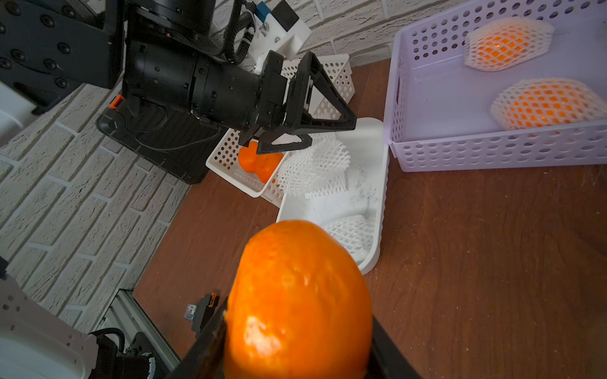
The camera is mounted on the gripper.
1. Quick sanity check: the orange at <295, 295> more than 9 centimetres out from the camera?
No
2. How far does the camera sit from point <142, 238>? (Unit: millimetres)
Around 677 millimetres
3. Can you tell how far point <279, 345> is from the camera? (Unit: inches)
Around 2.3 inches
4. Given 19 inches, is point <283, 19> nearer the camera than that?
Yes
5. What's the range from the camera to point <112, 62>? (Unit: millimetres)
Around 159 millimetres
